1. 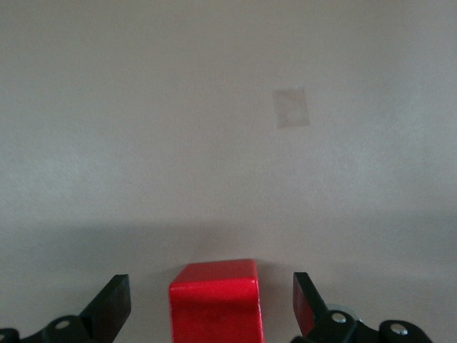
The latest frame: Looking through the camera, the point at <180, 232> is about 19.8cm away.
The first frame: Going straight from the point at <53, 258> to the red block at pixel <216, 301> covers 13.2cm.
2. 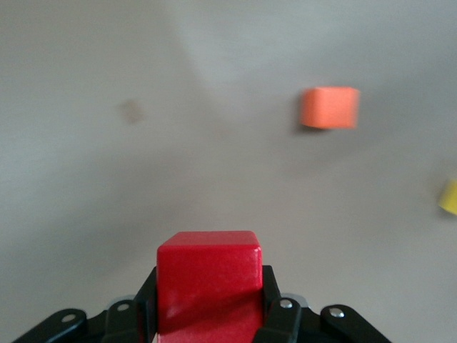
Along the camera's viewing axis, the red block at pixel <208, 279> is 13.2cm out.
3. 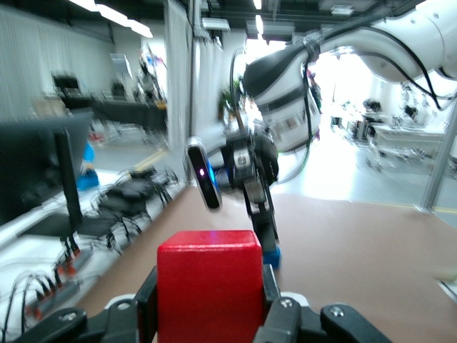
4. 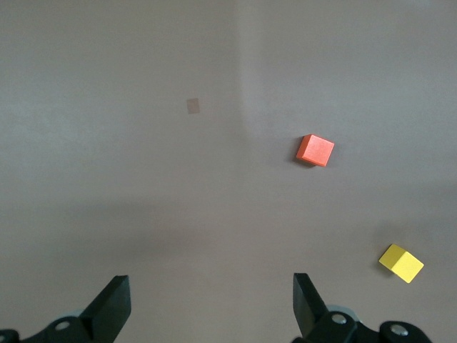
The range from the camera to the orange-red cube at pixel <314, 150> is 52.6cm.
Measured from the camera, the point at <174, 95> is 55.4cm away.
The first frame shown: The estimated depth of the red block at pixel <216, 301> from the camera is 14.9cm.
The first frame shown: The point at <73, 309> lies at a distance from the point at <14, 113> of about 15.5cm.
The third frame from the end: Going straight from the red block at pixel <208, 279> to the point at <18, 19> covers 37.1cm.
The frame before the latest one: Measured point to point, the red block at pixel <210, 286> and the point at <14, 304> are 71.7cm apart.
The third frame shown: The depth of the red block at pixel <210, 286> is 13.0cm.
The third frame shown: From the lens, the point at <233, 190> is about 45.4cm away.
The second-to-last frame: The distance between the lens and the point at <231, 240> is 14.1cm.
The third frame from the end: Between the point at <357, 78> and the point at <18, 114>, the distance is 44.8cm.
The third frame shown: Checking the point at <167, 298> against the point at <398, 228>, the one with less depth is the point at <167, 298>.
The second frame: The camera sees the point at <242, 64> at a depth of 36.2cm.
